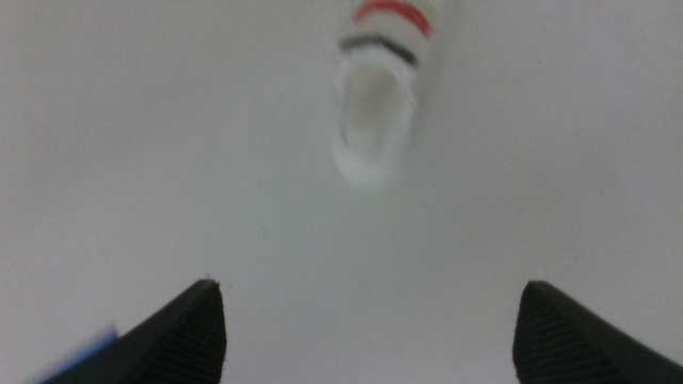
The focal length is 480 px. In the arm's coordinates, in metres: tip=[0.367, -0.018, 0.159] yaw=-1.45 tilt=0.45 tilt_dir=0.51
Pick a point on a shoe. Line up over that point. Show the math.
Shoe: pixel (380, 105)
Spot straight below the gripper: (402, 268)
Gap right in the image ~ -0.013 m
Gap up in the image ~ 0.094 m
Image right, in the arm's axes = (cos(yaw), sin(yaw)) = (cos(-1.45), sin(-1.45)) = (0.121, -0.993)
Image up, in the arm's axes = (-sin(yaw), cos(yaw)) = (0.993, 0.121)
Move = gap right * image right + gap up * image up = -0.013 * (0.121, -0.993) + 0.094 * (0.993, 0.121) = (0.092, 0.024) m
Goal = tip + move = (0.367, -0.018) + (0.092, 0.024) = (0.459, 0.006) m
Length of the move = sqrt(0.092**2 + 0.024**2) = 0.095 m
Lined up to begin with (within 0.02 m)? 0.095 >= 0.02, so no
